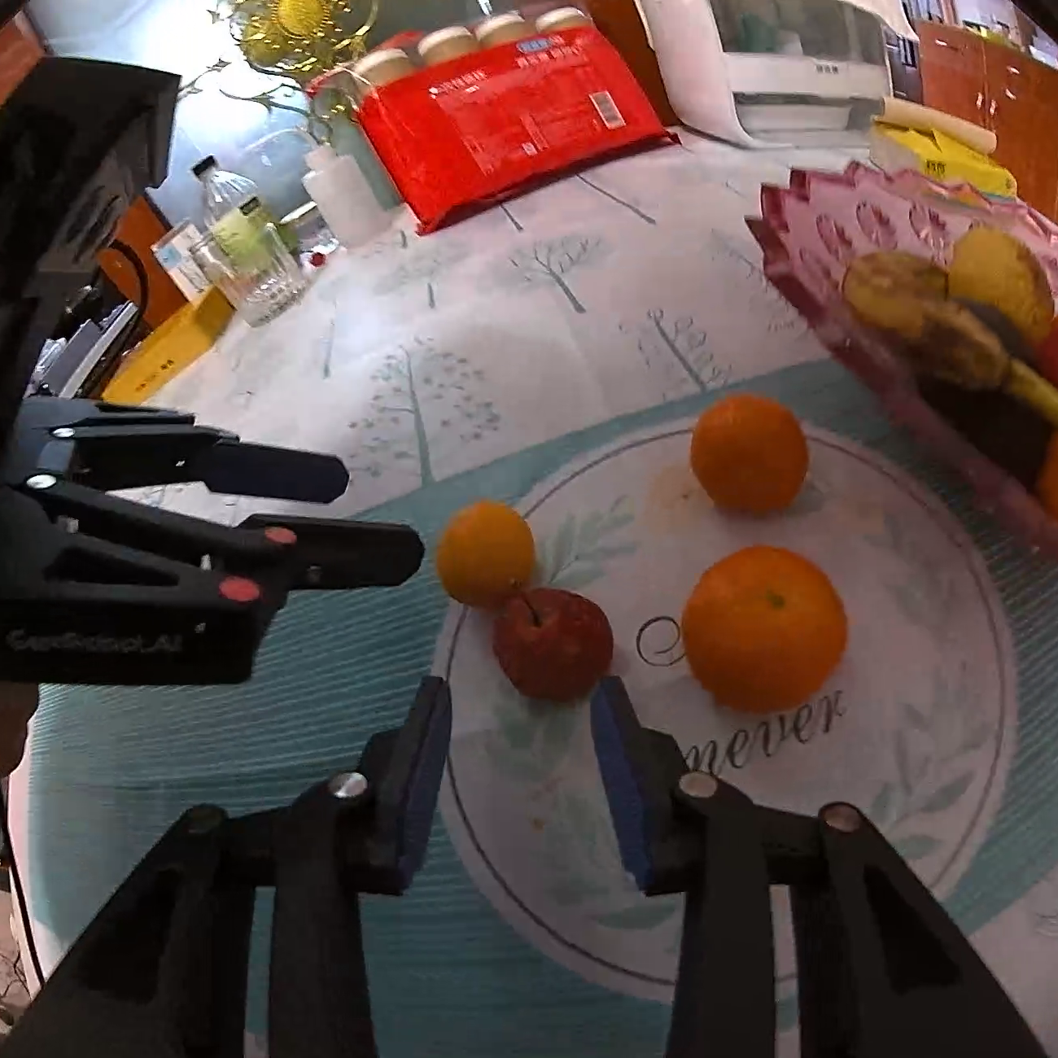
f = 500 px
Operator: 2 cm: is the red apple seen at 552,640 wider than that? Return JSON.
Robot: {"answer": true}
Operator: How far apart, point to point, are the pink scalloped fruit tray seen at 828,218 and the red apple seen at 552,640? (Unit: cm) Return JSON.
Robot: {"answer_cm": 23.1}
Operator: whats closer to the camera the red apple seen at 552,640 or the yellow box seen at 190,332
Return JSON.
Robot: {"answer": "red apple"}
